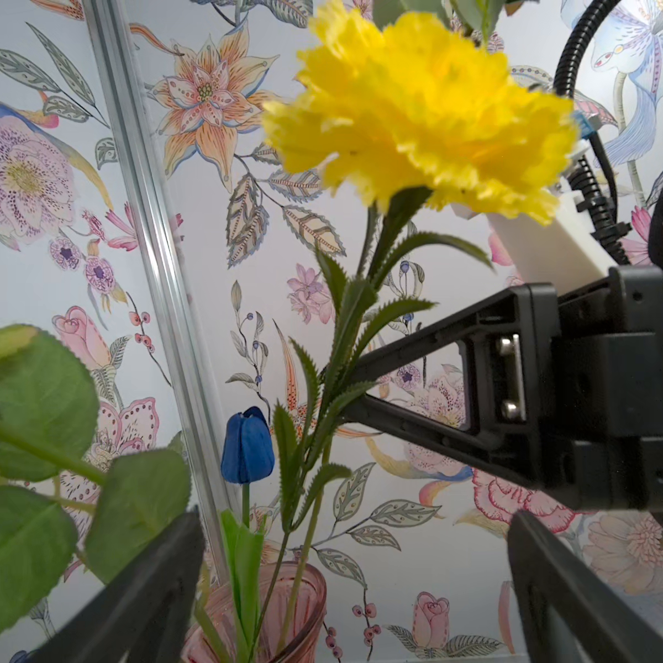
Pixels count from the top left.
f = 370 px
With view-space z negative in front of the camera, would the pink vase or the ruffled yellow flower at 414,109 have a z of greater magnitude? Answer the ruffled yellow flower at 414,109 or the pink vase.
the pink vase
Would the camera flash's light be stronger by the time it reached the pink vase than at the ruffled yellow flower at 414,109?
no
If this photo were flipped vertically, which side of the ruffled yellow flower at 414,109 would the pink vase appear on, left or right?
left
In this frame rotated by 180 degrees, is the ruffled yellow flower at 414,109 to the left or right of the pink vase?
left
